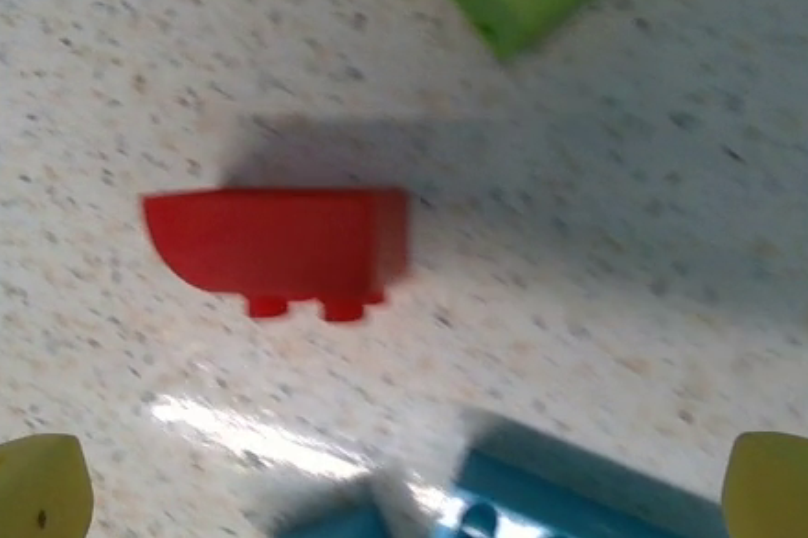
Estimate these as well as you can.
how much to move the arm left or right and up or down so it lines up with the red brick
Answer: 22mm to the left, 6mm up
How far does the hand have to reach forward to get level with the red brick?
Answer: 49mm
